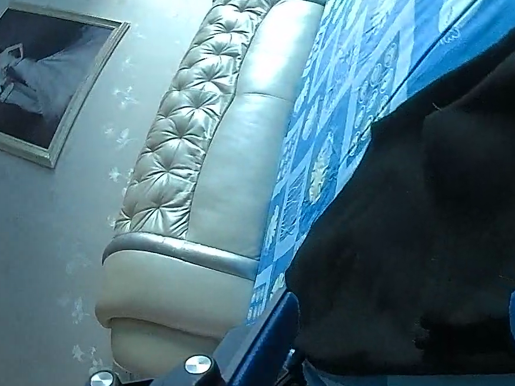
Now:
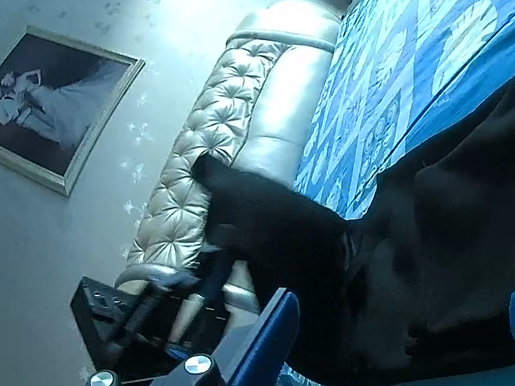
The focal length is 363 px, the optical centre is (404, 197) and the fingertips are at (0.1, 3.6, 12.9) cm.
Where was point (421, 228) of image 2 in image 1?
[433, 187]
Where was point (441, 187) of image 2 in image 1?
[458, 135]
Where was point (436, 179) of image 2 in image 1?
[452, 124]
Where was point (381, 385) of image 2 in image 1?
[384, 373]
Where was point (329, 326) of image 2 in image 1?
[321, 307]
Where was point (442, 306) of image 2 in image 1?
[460, 290]
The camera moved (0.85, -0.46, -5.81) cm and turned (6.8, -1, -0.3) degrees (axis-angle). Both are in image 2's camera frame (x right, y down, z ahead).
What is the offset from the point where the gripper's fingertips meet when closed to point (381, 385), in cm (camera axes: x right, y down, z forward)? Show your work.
Same point in image 1: (384, 373)
Lens distortion: too large to triangulate
Depth ~ 28.4 cm
Right of the camera ~ -2.0 cm
Down from the camera ~ 16.3 cm
From the fingertips = (right, down, depth) - fingertips = (-2.0, 16.3, 28.4) - (0.1, 3.6, 12.9) = (-2.1, 12.7, 15.5) cm
Between the fingers? no
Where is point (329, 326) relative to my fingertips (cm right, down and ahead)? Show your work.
Same point in image 1: (321, 307)
Lens distortion: too large to triangulate
Depth ~ 31.9 cm
Right of the camera ~ -7.0 cm
Down from the camera ~ 12.1 cm
From the fingertips = (right, down, depth) - fingertips = (-7.0, 12.1, 31.9) - (0.1, 3.6, 12.9) = (-7.1, 8.5, 19.0) cm
Between the fingers? no
